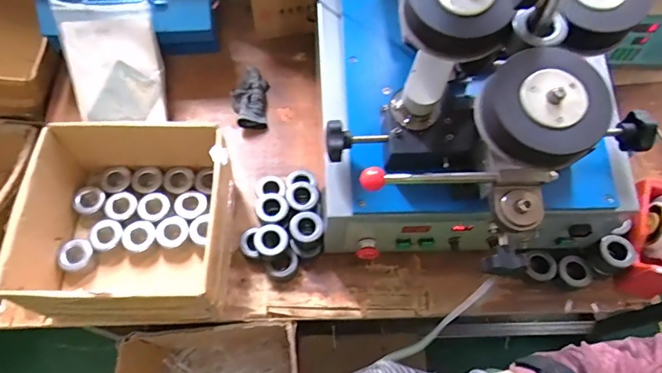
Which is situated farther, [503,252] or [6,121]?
[6,121]

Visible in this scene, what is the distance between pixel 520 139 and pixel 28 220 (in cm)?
73.7

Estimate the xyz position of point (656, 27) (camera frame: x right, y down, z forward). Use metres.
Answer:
(0.657, -0.321, 0.978)

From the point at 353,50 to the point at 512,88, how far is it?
414 mm

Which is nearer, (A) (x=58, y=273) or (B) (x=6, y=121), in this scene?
(A) (x=58, y=273)

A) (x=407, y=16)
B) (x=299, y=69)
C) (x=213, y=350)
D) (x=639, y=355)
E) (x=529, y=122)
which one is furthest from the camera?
(x=299, y=69)

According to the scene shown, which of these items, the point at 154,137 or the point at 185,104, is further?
the point at 185,104

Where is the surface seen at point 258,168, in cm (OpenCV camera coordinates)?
(-15.9, -3.8, 95.1)

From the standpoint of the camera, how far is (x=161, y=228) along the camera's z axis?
0.813 metres

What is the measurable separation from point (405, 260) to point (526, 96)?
427 mm

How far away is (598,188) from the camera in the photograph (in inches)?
29.53

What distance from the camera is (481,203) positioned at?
670 mm

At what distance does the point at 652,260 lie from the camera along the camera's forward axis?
0.832 m

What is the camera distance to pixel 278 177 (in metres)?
0.890

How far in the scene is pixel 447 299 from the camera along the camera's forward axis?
849mm

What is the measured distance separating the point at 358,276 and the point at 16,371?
1.238 metres

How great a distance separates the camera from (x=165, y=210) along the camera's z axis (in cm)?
83.1

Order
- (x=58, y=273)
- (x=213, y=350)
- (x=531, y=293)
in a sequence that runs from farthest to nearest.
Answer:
(x=213, y=350) > (x=531, y=293) > (x=58, y=273)

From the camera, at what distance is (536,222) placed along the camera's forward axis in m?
0.589

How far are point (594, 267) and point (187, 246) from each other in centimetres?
75.6

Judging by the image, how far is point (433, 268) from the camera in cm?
85.2

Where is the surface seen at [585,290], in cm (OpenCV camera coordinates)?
(46.4, 19.2, 84.1)

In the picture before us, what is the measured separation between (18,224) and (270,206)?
0.420 meters
